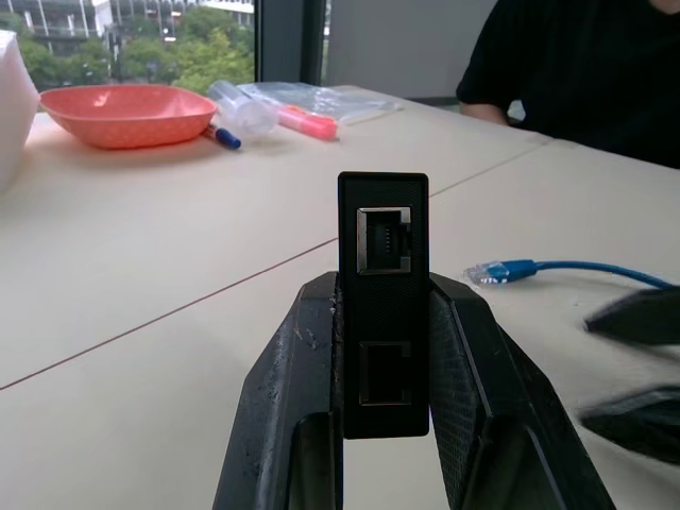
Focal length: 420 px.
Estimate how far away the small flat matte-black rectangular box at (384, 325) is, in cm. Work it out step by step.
Actual size: about 5.6 cm
Endpoints: (383, 173), (386, 436)
Apparent size = sqrt((386 - 383)^2 + (436 - 173)^2) = 263 px
Distance = focal length * actual size / apparent size = 420 * 5.6 / 263 = 8.9 cm
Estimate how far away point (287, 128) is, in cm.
57.8
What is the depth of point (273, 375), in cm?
6.5
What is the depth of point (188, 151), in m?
0.47
